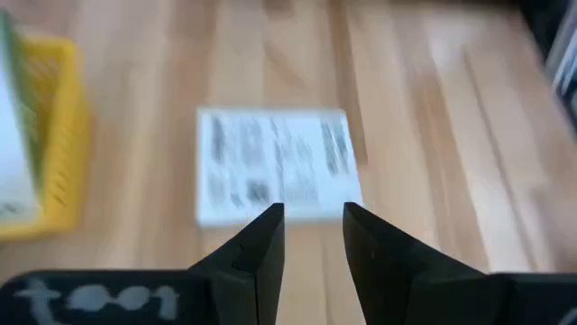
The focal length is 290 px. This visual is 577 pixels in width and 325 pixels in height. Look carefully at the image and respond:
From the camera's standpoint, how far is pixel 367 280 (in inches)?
3.24

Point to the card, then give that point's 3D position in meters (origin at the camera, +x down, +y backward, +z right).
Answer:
[275,167], at (0.002, -0.213, -0.011)

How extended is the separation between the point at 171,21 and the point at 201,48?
40 millimetres

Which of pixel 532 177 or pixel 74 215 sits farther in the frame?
pixel 532 177

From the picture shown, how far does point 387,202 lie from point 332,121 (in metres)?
0.078

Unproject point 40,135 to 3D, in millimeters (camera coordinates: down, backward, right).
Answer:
(-17, -169, -147)

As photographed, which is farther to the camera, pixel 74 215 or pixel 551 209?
pixel 551 209

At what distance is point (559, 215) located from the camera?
257mm

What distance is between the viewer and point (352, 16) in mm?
310

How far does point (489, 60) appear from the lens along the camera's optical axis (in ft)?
1.061

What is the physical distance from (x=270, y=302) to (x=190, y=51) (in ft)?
0.797

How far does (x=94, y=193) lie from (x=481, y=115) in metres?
0.343

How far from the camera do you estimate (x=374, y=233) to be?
0.260 feet

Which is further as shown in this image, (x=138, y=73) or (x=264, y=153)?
(x=138, y=73)

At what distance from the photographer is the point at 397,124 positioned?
0.867 feet

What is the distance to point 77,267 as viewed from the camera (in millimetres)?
177

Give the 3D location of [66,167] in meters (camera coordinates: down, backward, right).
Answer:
(0.001, -0.171, -0.133)

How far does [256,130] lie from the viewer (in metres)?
0.223
